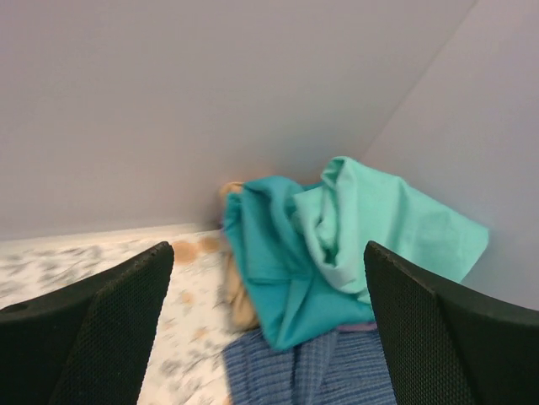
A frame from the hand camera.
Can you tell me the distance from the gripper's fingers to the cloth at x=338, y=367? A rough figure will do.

It's 0.31m.

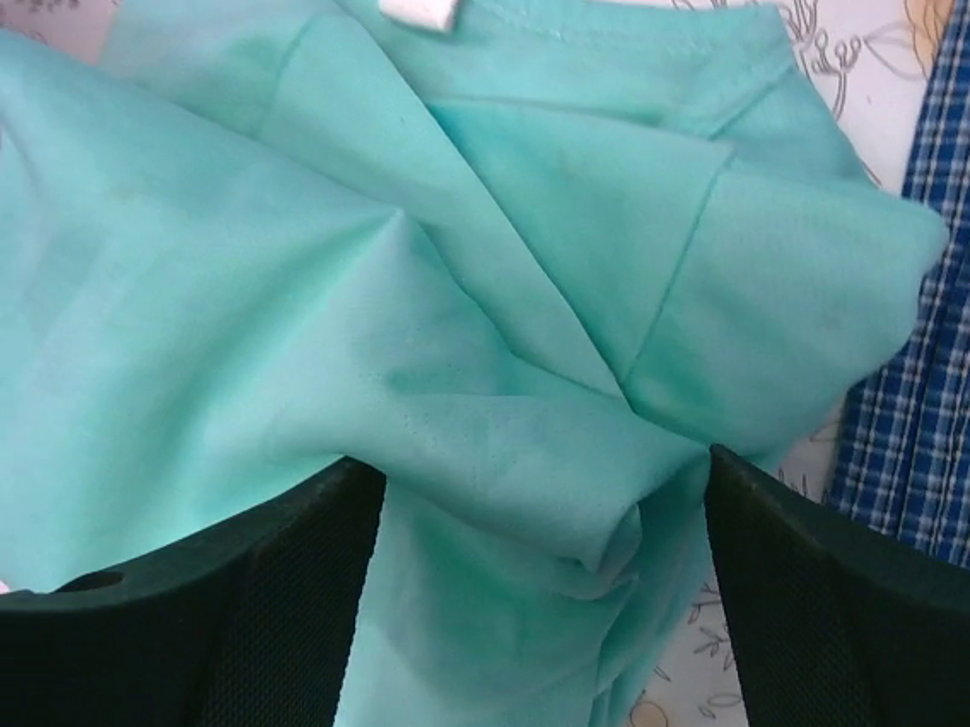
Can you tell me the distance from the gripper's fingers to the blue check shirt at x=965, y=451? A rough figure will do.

It's 0.09m.

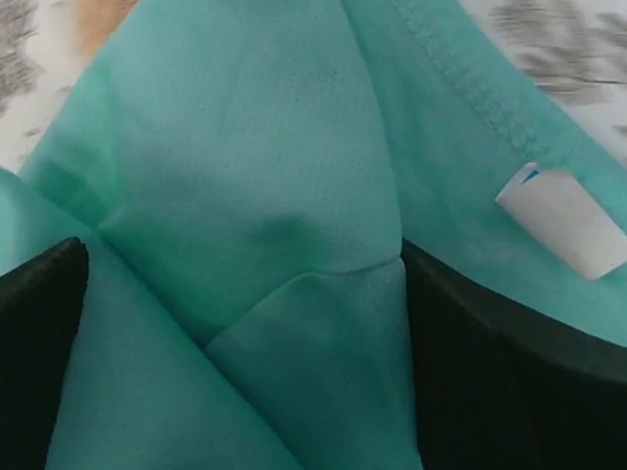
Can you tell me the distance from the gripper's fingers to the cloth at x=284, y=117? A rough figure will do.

It's 0.04m.

